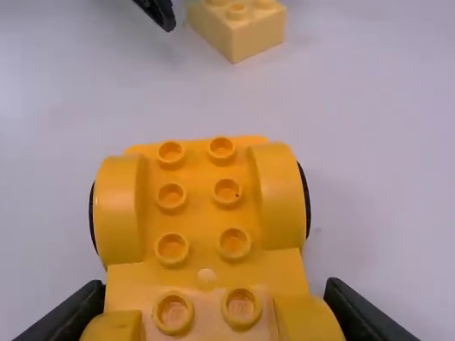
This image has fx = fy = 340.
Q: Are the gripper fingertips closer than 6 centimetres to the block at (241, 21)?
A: no
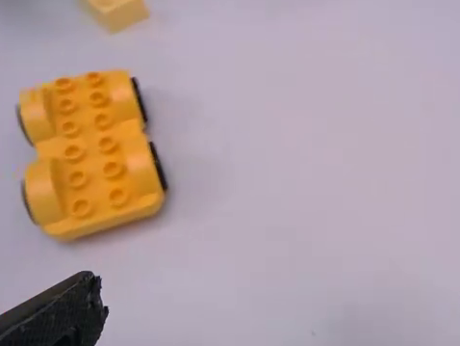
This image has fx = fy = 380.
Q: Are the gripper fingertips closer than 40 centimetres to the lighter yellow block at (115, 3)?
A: yes
